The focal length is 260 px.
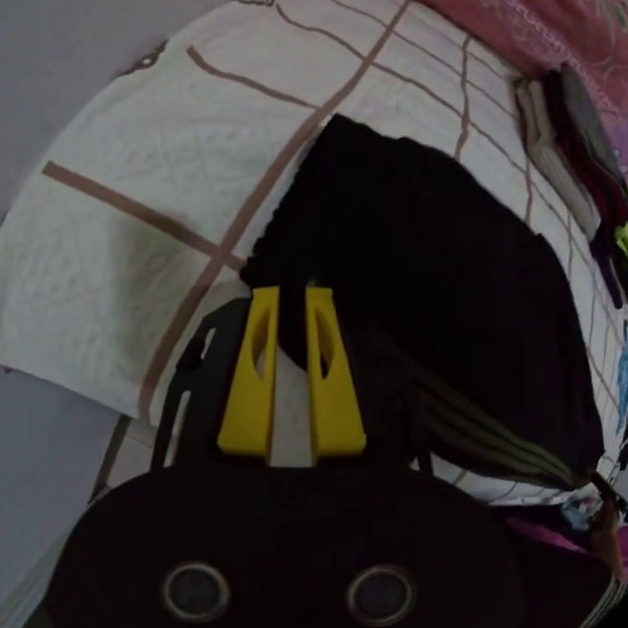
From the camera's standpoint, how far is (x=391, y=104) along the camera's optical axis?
31.9 cm

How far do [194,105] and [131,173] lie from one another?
0.356 feet

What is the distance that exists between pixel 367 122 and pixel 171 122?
25.8 cm

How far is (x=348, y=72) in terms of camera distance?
0.984 ft

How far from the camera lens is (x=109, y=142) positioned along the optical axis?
169 mm

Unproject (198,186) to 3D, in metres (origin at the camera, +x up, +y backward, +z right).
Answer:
(0.124, -0.218, -0.111)

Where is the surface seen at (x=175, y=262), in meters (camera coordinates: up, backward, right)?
(0.048, -0.222, -0.132)

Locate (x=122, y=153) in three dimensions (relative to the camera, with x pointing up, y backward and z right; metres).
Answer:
(0.156, -0.178, -0.184)

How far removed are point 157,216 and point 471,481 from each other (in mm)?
552

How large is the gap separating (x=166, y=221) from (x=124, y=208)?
0.149 feet

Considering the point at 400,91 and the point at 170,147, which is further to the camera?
the point at 400,91

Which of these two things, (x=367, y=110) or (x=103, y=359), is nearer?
(x=103, y=359)

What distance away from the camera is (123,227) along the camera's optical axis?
7.59 inches

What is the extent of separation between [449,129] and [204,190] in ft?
1.363

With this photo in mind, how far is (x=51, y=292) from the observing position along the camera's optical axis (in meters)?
0.169

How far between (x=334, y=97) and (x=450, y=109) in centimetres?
25.2

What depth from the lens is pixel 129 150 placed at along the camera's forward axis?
18.1cm

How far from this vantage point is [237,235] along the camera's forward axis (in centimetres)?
24.2

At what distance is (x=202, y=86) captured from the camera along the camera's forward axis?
213mm

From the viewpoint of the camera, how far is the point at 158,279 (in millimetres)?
217

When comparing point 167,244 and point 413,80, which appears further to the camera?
point 413,80
